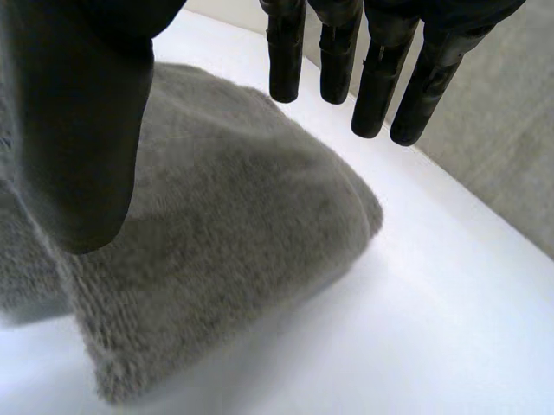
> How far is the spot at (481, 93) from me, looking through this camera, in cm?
approx. 57.0 centimeters
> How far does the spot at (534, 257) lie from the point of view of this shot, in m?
approx. 0.501 meters
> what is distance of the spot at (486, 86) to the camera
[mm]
approx. 564 millimeters
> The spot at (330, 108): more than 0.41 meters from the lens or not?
yes
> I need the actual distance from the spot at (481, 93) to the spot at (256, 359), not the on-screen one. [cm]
approx. 57.5 centimeters
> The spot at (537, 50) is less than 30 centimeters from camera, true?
no
